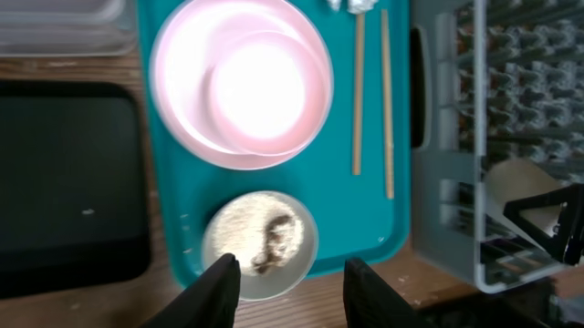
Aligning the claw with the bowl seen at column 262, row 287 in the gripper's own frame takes 0.033 meters to the left and 0.193 meters down.
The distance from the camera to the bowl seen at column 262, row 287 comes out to 0.326 meters.
